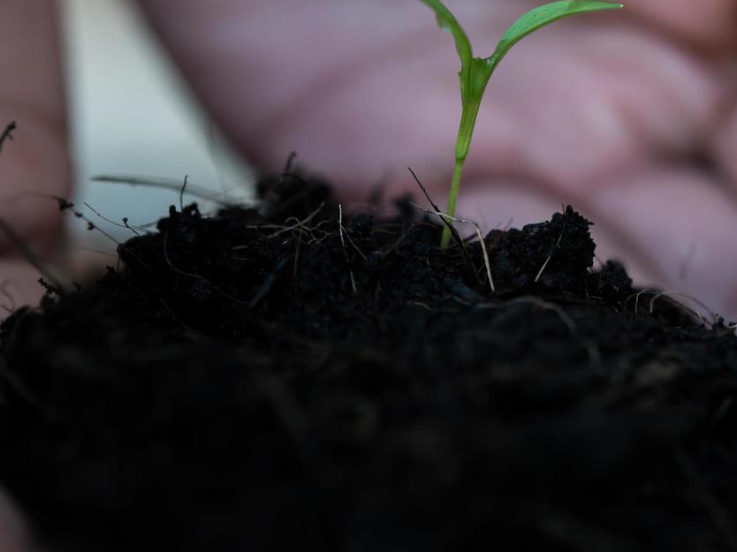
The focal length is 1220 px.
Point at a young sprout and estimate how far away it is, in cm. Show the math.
Position in the image: (487, 67)
Endpoints: (443, 246), (541, 5)
Apparent span = sqrt((541 - 443)^2 + (246 - 5)^2) = 260 px
True span: about 2.7 cm
Depth = focal length * true span / apparent span = 1220 * 2.7 / 260 = 12.7 cm
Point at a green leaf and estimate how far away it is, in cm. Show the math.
Position in the image: (545, 19)
Endpoints: (488, 58), (618, 3)
Apparent span = sqrt((618 - 488)^2 + (58 - 3)^2) = 141 px
True span: about 1.5 cm
Depth = focal length * true span / apparent span = 1220 * 1.5 / 141 = 13.0 cm
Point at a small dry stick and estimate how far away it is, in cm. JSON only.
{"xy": [9, 230], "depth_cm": 11.1}
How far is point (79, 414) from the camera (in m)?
0.102
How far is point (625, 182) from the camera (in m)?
0.186
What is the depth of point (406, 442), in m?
0.095
